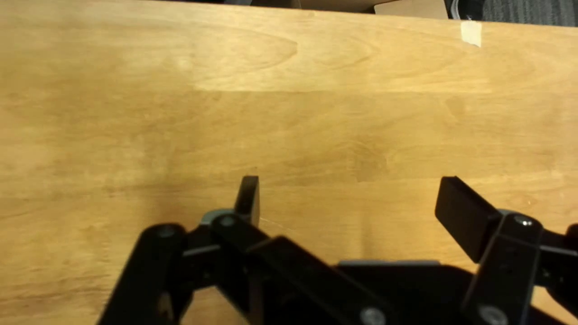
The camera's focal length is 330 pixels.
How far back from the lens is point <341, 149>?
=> Its depth is about 27.4 cm.
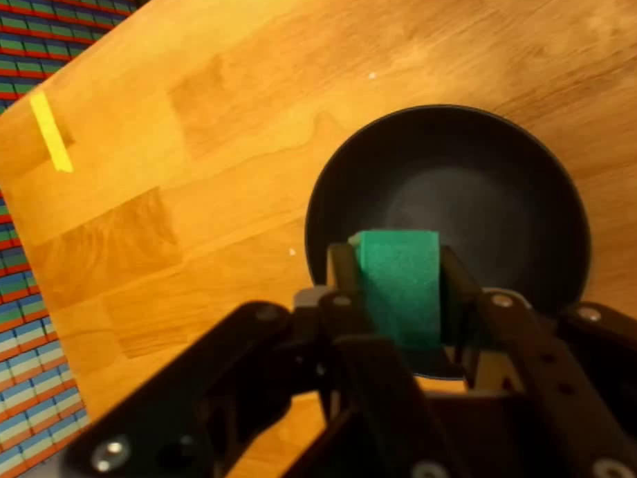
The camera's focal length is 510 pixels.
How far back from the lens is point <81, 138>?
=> Its depth is about 51.9 cm.
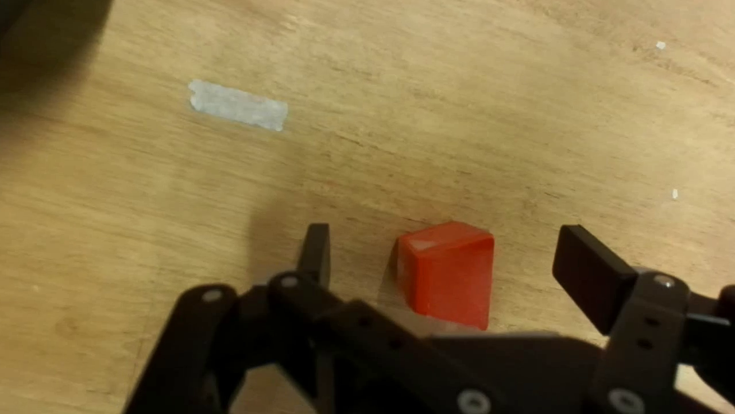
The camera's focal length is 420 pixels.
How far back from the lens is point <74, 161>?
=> Its depth is about 17.7 cm.
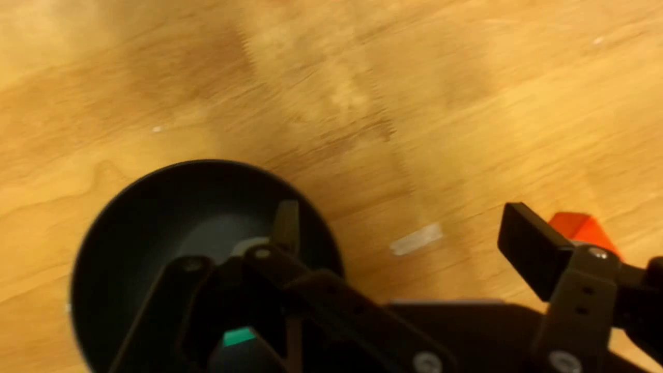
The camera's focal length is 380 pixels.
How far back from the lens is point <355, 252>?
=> Its depth is about 30.1 cm.
